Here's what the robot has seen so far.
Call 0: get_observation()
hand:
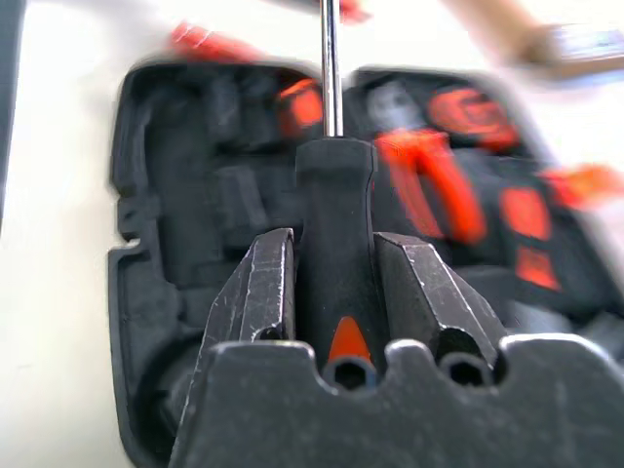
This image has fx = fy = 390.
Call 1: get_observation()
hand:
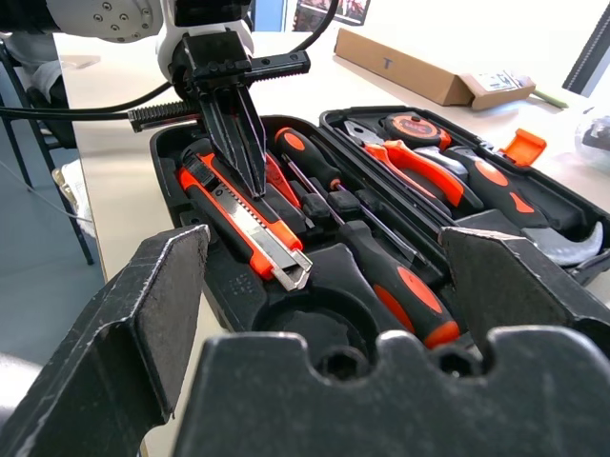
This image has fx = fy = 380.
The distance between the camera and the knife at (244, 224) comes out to 8.3 in.
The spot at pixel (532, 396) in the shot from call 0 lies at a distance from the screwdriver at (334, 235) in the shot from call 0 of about 2.2 in.
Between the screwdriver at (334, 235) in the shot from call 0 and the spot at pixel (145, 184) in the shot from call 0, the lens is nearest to the screwdriver at (334, 235) in the shot from call 0.
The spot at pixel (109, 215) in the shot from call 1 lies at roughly 9.3 in from the camera.
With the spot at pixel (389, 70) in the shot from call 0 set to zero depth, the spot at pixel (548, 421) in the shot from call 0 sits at -10.1 in.
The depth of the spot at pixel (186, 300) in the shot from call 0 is 7.2 in.
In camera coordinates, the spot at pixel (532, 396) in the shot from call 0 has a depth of 1.7 in.
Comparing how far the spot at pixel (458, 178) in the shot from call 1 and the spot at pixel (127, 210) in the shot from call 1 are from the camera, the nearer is the spot at pixel (127, 210) in the shot from call 1.
